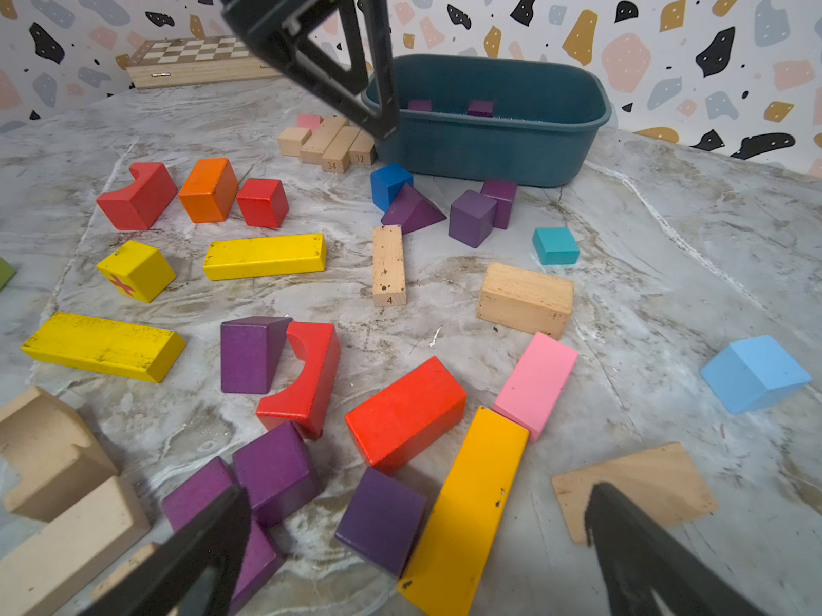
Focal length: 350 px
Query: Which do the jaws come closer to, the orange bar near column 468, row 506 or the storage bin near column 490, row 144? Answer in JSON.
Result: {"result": "orange bar"}
